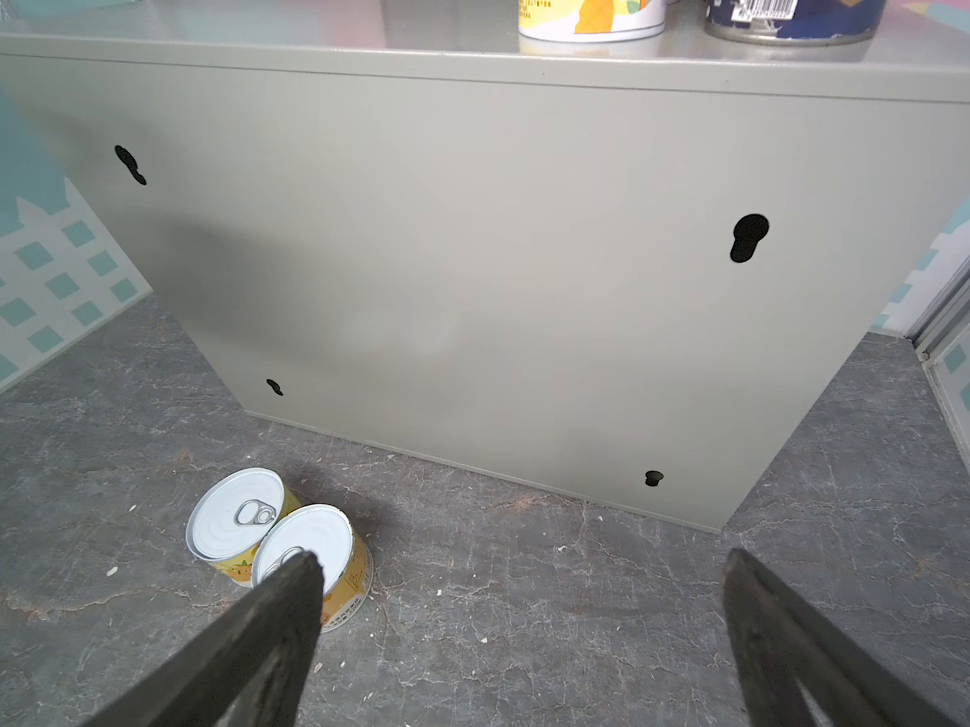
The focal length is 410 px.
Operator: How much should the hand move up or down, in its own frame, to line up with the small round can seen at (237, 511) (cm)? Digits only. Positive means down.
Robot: 18.3
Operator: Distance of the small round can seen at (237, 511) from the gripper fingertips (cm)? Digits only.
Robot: 35.4
